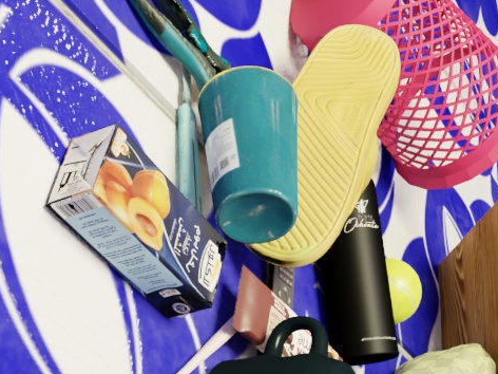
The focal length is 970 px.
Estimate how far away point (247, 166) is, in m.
0.682
